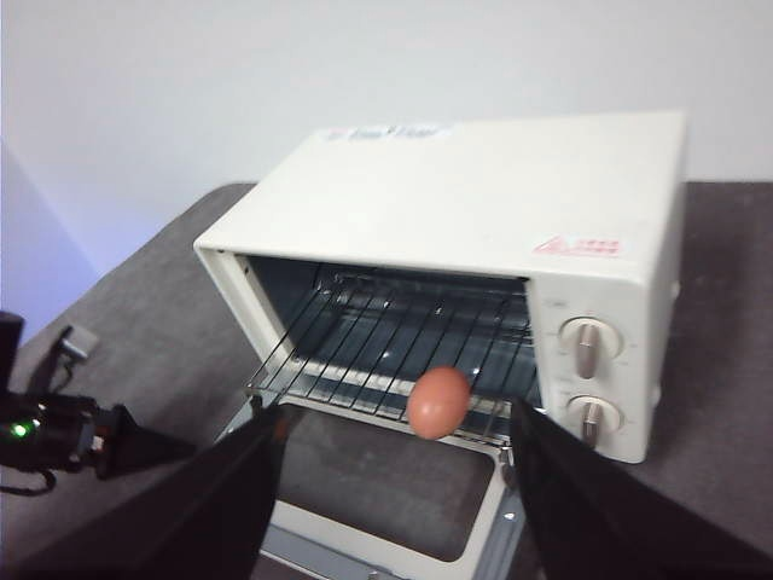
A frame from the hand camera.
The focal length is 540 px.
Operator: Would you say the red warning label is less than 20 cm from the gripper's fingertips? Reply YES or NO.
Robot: NO
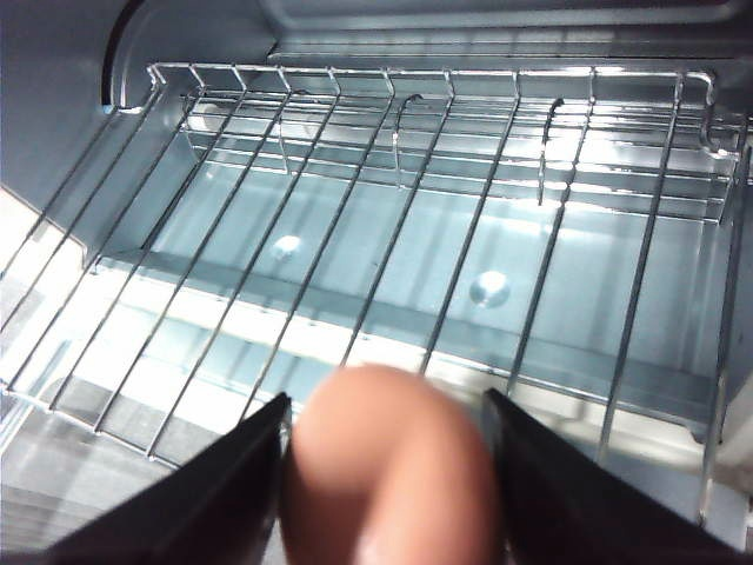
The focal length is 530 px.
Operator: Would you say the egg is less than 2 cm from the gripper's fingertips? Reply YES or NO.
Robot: NO
